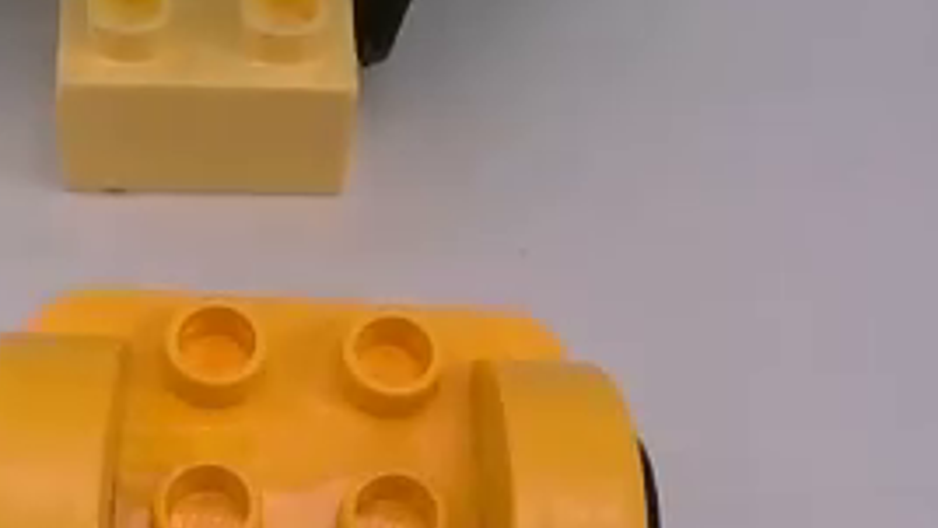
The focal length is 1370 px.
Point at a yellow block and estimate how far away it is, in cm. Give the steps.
Pixel: (211, 75)
Endpoints: (61, 25), (352, 30)
Span in pixels = √((352 - 61)² + (30 - 25)²) = 291 px
Physical span ≈ 3.1 cm
Distance from the camera = focal length · physical span / span in pixels = 1370 · 3.1 / 291 = 14.6 cm
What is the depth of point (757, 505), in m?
0.15
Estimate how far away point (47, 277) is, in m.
0.15
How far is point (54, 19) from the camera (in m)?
0.17
